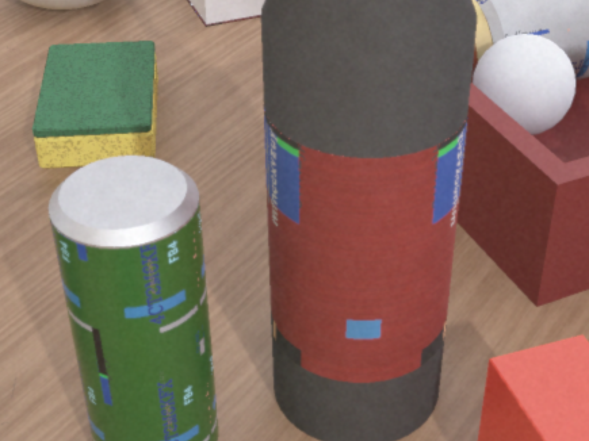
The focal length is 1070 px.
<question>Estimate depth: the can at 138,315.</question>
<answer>About 38.2 cm</answer>
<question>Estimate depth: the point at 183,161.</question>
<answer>About 63.4 cm</answer>
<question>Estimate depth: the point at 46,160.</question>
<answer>About 62.4 cm</answer>
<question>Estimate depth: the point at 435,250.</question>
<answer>About 40.5 cm</answer>
